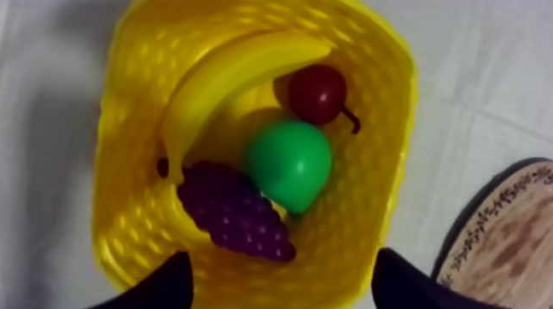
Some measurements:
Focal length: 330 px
Which one is less deep in the scene, the spot at pixel (x=363, y=47) or the green pear at (x=288, y=163)? Answer in a sentence. Answer: Looking at the spot at pixel (x=363, y=47) and the green pear at (x=288, y=163), the camera sits closer to the spot at pixel (x=363, y=47).
Find the real distance, not the image one, between the spot at pixel (x=412, y=201) and the small red fruit at (x=316, y=92). Roughly is fine. Answer in a sentence. Answer: Taking depth into account, the spot at pixel (x=412, y=201) and the small red fruit at (x=316, y=92) are 152mm apart.
I'm checking: the small red fruit at (x=316, y=92) further than 500mm from the camera? Return a boolean. Answer: false
Which is closer: the yellow basket at (x=126, y=120), the banana at (x=221, y=81)? Answer in a sentence. Answer: The nearer to the camera, of the yellow basket at (x=126, y=120) and the banana at (x=221, y=81), is the yellow basket.
